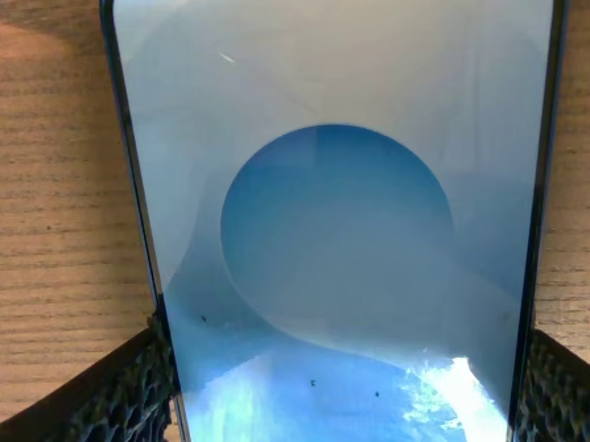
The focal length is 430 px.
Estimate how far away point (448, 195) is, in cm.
7.8
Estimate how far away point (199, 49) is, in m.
0.071
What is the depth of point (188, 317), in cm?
8.6
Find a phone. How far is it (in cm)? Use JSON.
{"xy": [337, 91], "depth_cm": 7.3}
